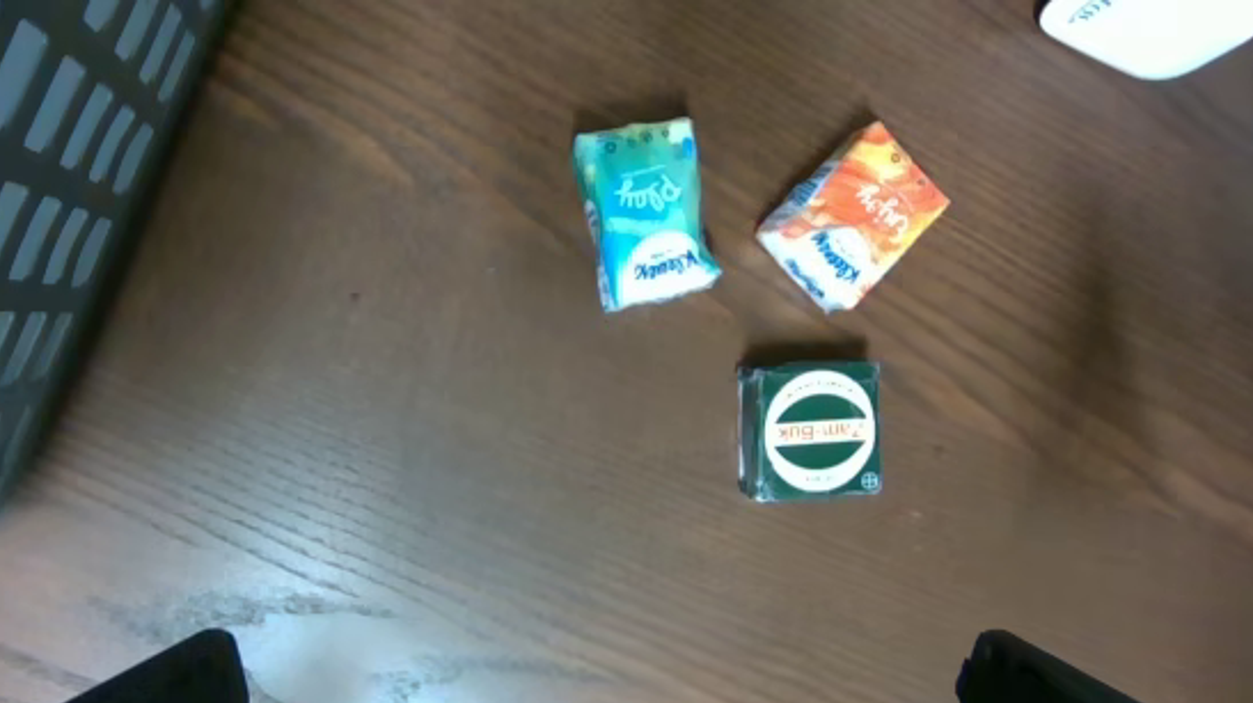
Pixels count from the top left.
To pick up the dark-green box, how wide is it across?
0.065 m

